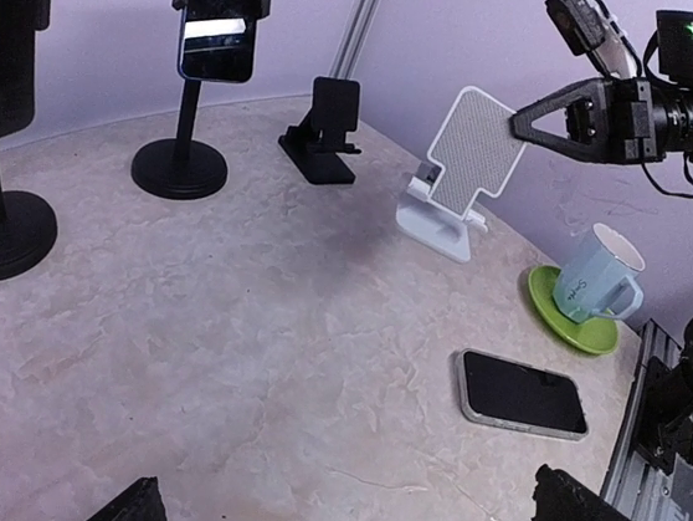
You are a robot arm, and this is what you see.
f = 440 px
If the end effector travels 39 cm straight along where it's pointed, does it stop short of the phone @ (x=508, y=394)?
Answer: nope
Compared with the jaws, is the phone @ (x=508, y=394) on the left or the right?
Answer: right
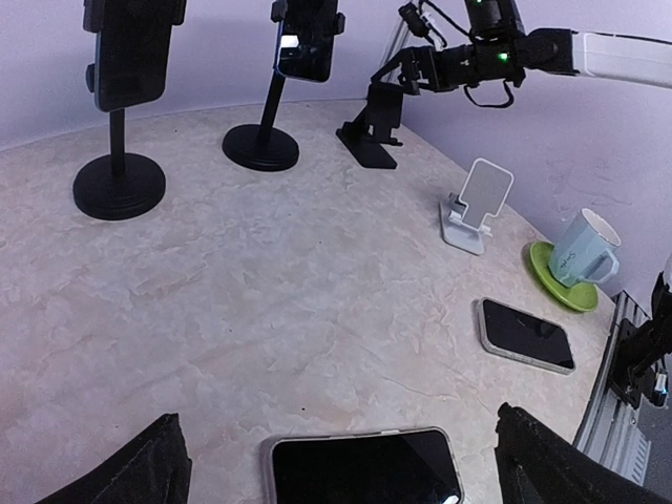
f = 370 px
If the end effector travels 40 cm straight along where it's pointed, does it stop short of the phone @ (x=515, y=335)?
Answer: nope
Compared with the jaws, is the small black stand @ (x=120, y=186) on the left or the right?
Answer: left
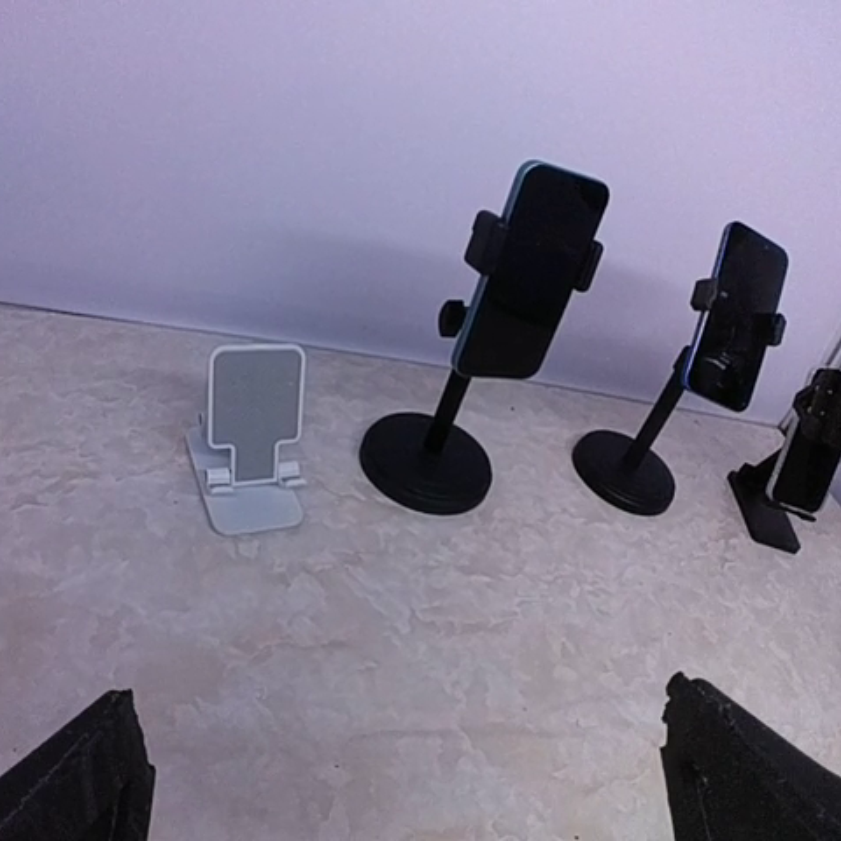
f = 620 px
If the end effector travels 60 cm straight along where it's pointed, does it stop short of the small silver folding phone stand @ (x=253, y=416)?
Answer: nope
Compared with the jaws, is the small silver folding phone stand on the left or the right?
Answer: left
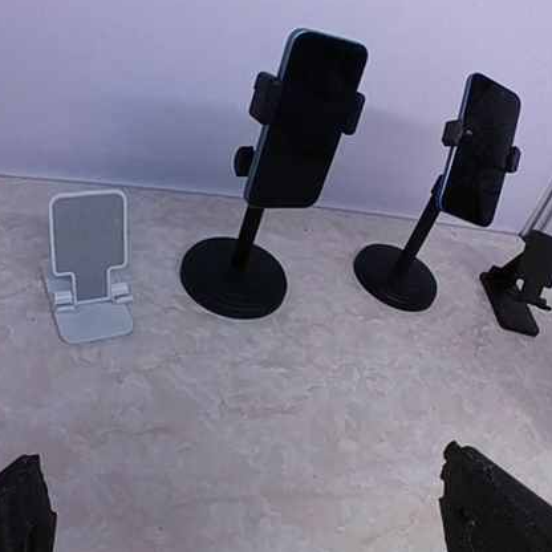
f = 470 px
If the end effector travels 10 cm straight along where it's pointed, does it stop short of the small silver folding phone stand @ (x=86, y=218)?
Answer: yep
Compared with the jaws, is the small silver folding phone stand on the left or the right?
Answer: left
